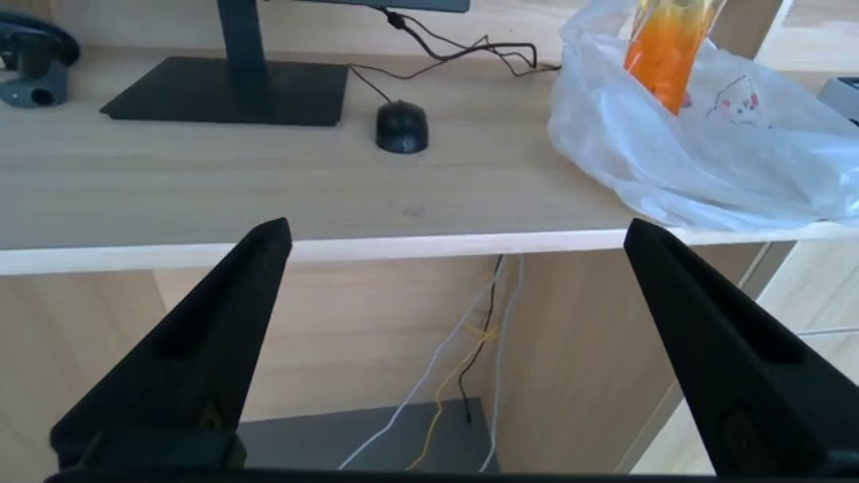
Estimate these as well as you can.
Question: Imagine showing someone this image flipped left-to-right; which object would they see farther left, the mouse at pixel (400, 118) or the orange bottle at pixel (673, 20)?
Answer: The orange bottle.

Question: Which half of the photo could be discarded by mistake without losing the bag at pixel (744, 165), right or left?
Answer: Left.

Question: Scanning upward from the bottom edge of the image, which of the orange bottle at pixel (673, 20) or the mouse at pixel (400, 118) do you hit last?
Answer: The orange bottle.

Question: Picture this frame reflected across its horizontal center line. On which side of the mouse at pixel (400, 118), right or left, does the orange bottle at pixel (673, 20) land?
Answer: Right.

